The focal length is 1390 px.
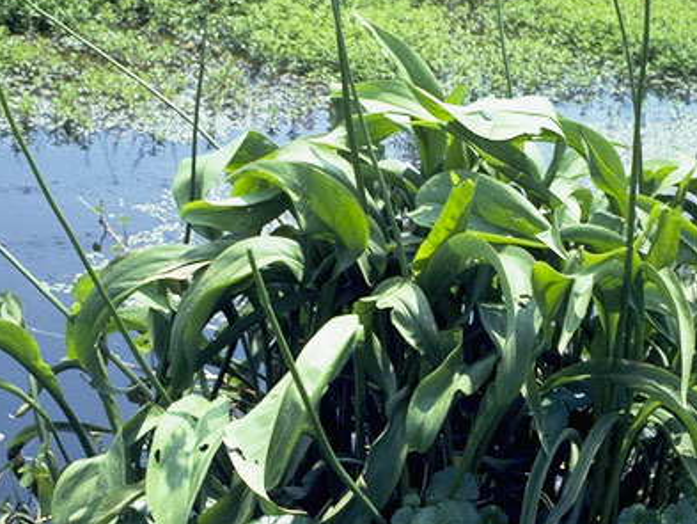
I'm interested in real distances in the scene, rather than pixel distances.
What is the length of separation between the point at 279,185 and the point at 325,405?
24 cm

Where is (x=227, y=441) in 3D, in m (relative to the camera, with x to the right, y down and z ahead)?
(-0.11, 0.17, 1.31)

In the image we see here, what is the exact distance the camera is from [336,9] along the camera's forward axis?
1.31 metres

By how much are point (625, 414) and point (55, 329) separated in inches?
28.0

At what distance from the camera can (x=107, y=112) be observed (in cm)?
177

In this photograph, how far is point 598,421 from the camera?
4.57 feet

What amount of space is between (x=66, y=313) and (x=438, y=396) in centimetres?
46

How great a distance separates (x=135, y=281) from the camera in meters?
1.49

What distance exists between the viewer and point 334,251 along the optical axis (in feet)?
4.97

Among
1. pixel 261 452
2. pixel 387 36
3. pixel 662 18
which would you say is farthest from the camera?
pixel 662 18

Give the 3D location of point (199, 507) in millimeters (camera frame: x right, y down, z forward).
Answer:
(-165, 272, 1540)

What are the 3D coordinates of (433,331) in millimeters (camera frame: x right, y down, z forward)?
(85, 69, 1378)

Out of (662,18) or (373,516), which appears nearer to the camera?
(373,516)

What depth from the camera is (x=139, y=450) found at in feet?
4.95

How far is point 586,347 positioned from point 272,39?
23.5 inches

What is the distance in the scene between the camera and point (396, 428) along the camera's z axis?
1.40 metres

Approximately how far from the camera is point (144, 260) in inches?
59.1

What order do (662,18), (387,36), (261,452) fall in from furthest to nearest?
(662,18) > (387,36) > (261,452)

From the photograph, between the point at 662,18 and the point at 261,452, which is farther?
the point at 662,18

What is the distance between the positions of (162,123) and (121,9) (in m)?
0.16

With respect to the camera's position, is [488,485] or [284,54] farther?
[284,54]

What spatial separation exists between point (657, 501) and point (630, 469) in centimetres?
5

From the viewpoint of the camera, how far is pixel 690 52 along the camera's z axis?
195 cm
